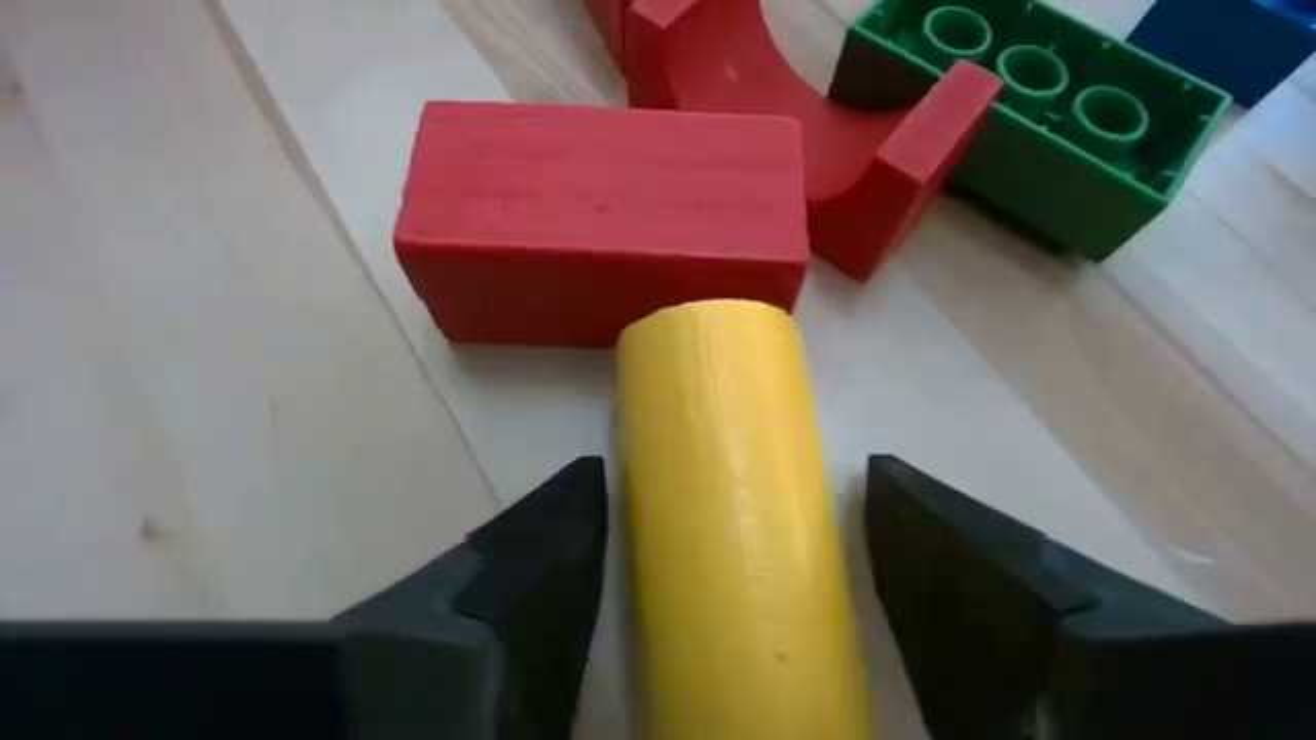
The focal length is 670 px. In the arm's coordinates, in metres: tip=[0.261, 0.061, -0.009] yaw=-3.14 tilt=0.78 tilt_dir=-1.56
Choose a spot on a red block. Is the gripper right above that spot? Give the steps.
Red block: pixel (599, 216)
Spot straight below the gripper: (730, 486)
Gap right in the image ≈ -0.021 m
Gap up in the image ≈ 0.033 m
Image right, in the arm's axes = (cos(yaw), sin(yaw)) = (cos(-3.14), sin(-3.14)) = (-1.000, -0.002)
Image up, in the arm's axes = (-sin(yaw), cos(yaw)) = (0.002, -1.000)
Move = gap right × image right + gap up × image up = -0.021 × (-1.000, -0.002) + 0.033 × (0.002, -1.000) = (0.021, -0.033) m
Target = tip + move = (0.261, 0.061) + (0.021, -0.033) = (0.282, 0.028) m
Length of the move = √(0.021² + (-0.033)²) = 0.039 m
Lined up (within 0.02 m)? 0.039 ≥ 0.02, so no
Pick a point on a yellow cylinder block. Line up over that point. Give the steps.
Yellow cylinder block: pixel (733, 512)
Spot straight below the gripper: (730, 486)
Gap right in the image ≈ -0.002 m
Gap up in the image ≈ -0.009 m
Image right, in the arm's axes = (cos(yaw), sin(yaw)) = (cos(-3.14), sin(-3.14)) = (-1.000, -0.002)
Image up, in the arm's axes = (-sin(yaw), cos(yaw)) = (0.002, -1.000)
Move = gap right × image right + gap up × image up = -0.002 × (-1.000, -0.002) + (-0.009) × (0.002, -1.000) = (0.002, 0.009) m
Target = tip + move = (0.261, 0.061) + (0.002, 0.009) = (0.263, 0.070) m
Length of the move = √(0.002² + 0.009²) = 0.009 m
Already lined up (within 0.02 m)? 0.009 < 0.02, so yes
